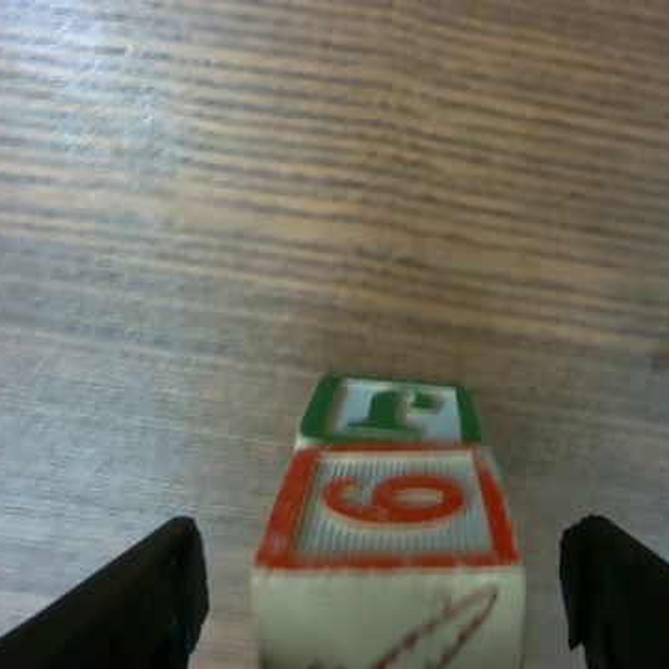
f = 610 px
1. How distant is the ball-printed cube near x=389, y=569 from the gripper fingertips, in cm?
3.0 centimeters.
